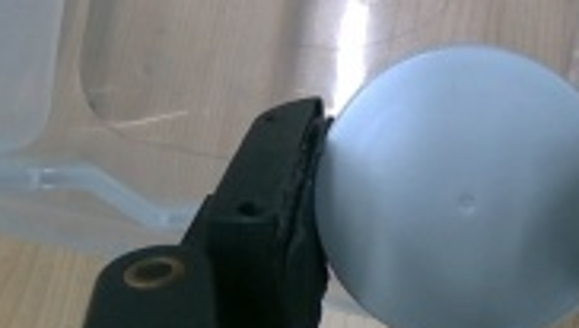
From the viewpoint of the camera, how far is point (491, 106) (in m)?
0.082

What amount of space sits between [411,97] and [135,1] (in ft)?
0.635

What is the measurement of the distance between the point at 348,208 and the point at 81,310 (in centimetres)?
21.5

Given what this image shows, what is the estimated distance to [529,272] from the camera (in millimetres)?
82

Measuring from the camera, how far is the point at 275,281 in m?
0.075

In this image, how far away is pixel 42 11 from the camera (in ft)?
0.875

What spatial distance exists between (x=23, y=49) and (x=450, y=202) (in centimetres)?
22.7

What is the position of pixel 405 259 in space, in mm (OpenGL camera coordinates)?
(14, -12, -84)

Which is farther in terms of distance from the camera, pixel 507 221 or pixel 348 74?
pixel 348 74

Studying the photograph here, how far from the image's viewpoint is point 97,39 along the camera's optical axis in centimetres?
26.3

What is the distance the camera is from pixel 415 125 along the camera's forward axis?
84mm

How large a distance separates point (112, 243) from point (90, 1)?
0.090 metres

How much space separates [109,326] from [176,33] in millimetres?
202

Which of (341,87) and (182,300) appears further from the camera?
(341,87)

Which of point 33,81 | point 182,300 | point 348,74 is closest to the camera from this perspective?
point 182,300

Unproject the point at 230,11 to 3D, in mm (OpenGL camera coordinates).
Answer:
(-20, 55, -249)

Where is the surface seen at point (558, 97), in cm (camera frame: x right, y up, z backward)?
(3.3, 0.8, -8.2)

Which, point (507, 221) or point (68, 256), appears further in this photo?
point (68, 256)

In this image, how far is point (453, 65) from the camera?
8.3cm

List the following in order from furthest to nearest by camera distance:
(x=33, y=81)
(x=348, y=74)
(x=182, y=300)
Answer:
(x=33, y=81) → (x=348, y=74) → (x=182, y=300)

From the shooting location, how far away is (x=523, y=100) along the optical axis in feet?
0.268

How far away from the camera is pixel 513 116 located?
82 millimetres

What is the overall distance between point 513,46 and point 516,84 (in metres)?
0.155
